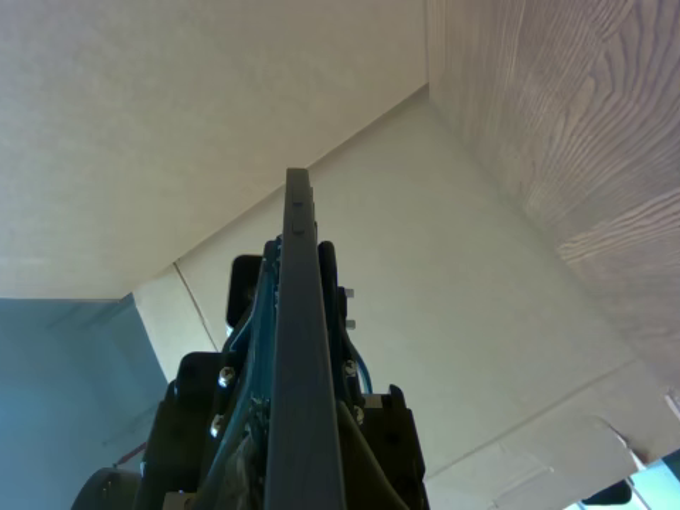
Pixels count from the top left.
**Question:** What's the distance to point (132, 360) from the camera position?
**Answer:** ~250.8 cm

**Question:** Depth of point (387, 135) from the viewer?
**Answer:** ~91.8 cm

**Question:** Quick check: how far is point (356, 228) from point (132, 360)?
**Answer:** ~209.3 cm

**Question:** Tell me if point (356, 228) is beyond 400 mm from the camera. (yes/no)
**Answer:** Yes

